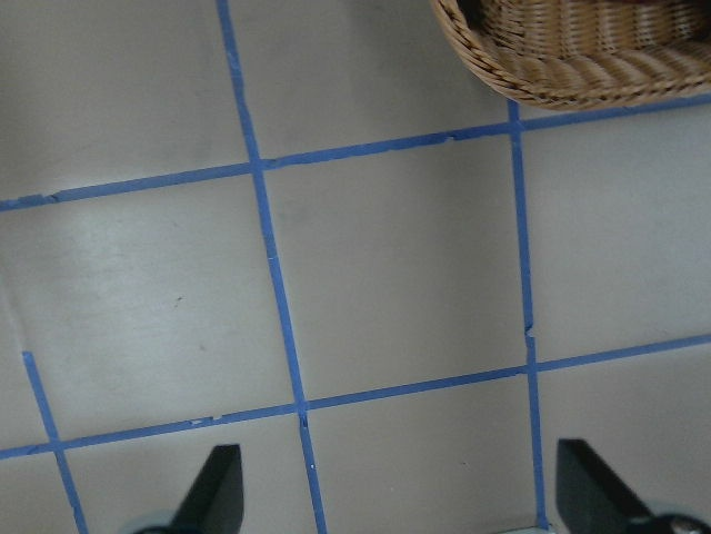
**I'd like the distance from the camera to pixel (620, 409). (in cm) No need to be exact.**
54

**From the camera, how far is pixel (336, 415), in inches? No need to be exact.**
21

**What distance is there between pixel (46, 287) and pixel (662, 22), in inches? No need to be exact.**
23

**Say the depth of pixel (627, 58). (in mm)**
437

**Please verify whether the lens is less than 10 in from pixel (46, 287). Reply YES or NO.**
NO

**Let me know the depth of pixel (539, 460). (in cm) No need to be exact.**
55

